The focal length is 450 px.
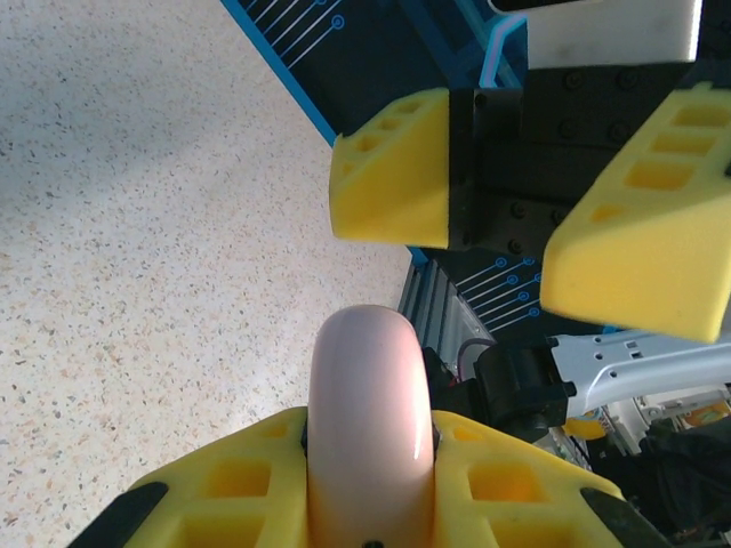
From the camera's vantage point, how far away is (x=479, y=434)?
76 millimetres

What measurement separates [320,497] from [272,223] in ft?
1.245

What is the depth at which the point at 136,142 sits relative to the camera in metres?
0.335

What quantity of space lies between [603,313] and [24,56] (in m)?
0.373

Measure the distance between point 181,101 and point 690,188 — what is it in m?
0.416

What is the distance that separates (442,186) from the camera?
16.2 centimetres

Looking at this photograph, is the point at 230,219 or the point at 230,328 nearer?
the point at 230,328

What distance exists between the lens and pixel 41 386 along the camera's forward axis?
0.214 metres

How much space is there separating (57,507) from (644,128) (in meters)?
0.263

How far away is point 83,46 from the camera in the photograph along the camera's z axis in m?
0.337

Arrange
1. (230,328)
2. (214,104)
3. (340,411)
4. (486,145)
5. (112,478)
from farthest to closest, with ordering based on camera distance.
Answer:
(214,104) > (230,328) > (112,478) > (486,145) > (340,411)

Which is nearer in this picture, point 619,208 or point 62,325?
point 619,208

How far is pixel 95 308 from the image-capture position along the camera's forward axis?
0.827 ft

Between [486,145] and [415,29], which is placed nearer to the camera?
[486,145]

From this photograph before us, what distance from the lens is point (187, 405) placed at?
0.270m

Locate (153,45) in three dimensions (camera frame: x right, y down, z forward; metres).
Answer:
(-0.195, -0.210, 0.404)

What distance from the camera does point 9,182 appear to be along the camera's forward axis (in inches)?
9.71

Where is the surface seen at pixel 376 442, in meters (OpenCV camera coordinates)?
(0.002, 0.024, 0.063)

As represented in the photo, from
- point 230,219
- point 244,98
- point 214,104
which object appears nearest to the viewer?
point 230,219

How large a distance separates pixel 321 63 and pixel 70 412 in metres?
0.553

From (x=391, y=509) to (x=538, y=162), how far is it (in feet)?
0.441

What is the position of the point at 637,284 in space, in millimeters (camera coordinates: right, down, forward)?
(51, 2, 83)

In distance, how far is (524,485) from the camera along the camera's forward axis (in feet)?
0.217
